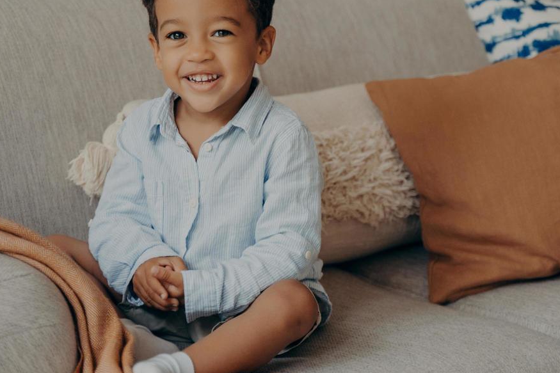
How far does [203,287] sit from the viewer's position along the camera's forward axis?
143cm

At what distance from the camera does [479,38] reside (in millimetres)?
2216

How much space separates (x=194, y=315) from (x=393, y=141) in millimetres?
585

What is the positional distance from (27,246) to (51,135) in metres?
0.44

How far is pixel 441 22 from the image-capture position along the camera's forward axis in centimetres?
222

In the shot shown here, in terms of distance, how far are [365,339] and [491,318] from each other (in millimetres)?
250

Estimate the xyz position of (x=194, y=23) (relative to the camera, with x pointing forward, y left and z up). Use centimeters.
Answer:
(143, 11, 22)

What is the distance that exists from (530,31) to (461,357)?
797 millimetres

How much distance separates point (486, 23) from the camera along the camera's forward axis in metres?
2.08

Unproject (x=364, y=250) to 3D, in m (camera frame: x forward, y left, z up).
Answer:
(1.89, -0.15, -0.11)

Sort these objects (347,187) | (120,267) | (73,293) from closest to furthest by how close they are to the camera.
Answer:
(73,293) < (120,267) < (347,187)

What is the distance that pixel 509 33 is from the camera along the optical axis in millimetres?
2046

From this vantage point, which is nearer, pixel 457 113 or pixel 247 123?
pixel 247 123

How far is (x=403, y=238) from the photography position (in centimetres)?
194

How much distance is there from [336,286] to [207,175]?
0.40 m

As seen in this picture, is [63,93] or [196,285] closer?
[196,285]

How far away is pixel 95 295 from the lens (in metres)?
1.31

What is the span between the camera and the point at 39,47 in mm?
1751

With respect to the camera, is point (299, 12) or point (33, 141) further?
point (299, 12)

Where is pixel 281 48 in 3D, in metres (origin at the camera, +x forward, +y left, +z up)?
(1.99, 0.00, 0.25)

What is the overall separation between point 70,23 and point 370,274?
2.21ft

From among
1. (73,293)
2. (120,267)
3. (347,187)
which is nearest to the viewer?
(73,293)

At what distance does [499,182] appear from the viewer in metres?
1.78
